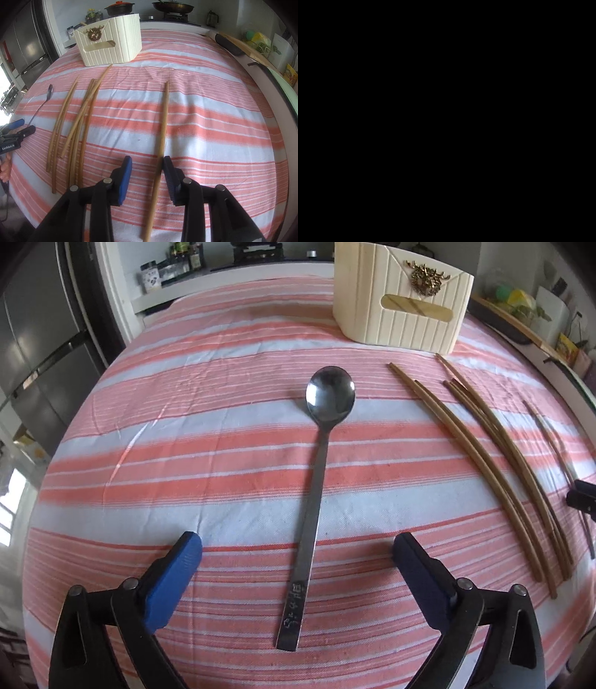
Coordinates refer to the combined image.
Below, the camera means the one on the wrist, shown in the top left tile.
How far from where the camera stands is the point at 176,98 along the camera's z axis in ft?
0.559

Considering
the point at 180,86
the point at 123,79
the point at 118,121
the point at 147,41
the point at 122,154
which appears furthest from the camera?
the point at 147,41

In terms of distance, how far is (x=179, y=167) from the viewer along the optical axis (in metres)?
0.117

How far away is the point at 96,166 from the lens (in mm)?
122

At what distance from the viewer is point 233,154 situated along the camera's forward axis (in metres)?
0.118

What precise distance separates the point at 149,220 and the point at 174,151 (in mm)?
84

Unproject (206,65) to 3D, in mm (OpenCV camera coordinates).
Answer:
(150, -160, 228)

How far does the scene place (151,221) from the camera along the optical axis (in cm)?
8.7

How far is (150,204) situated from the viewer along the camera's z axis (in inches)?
3.89

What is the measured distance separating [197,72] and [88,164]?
0.258m

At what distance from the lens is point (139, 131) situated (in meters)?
0.145

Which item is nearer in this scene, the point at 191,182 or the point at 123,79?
the point at 191,182

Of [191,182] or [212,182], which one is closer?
[191,182]

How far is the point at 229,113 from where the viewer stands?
0.496 feet

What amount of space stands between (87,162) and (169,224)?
11.9cm

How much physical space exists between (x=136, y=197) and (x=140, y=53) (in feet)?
1.059

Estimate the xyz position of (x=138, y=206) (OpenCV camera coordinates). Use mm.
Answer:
(-9, 80, 98)
